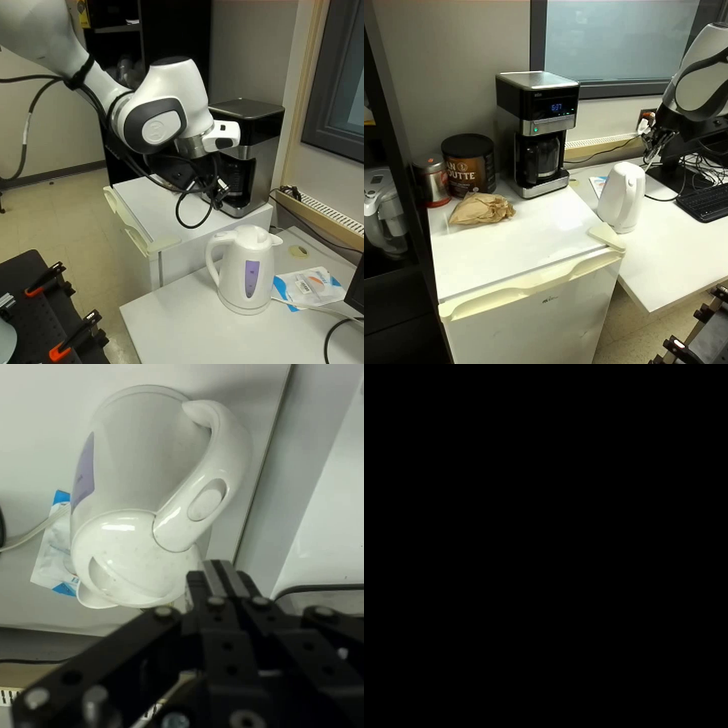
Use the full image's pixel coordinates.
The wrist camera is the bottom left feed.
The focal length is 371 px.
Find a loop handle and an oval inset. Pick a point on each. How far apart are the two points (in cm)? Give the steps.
Loop handle: at (229, 439), depth: about 25.1 cm
Oval inset: at (206, 504), depth: about 25.2 cm
Difference in the image plane: about 4.6 cm
Depth difference = 25.2 - 25.1 = 0.1 cm
Straight-line distance = sqrt(difference in the image plane^2 + depth difference^2) = sqrt(4.6^2 + 0.1^2) = 4.6 cm
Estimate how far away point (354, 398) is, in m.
0.288
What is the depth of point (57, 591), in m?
0.641
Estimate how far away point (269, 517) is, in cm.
45.7
